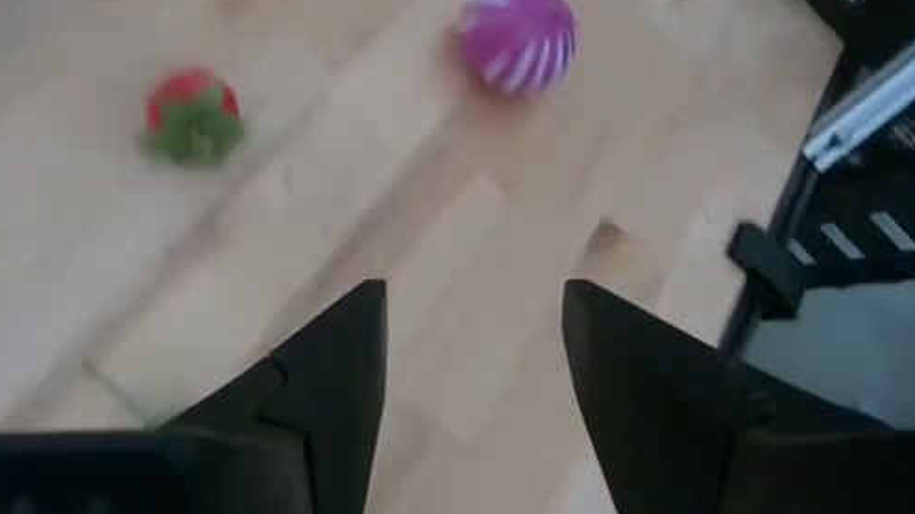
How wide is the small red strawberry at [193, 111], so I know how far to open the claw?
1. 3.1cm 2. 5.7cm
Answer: 1
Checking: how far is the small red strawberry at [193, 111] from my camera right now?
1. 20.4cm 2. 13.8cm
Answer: 1
